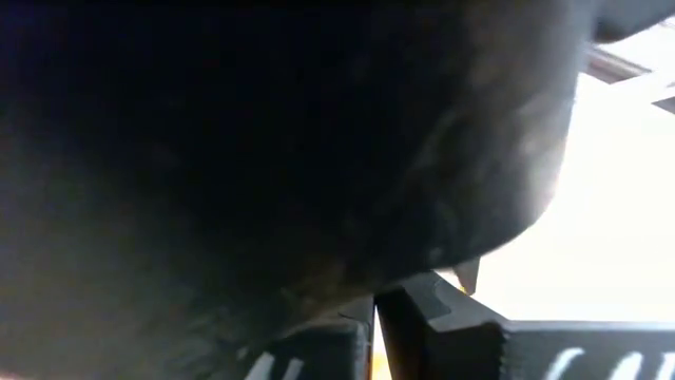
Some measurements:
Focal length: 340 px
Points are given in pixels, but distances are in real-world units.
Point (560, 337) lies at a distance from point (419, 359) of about 0.032 m.
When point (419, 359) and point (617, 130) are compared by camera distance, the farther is point (617, 130).
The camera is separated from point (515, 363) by 0.036 m.
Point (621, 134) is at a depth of 0.206 m.
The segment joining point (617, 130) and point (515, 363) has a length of 0.234 m.
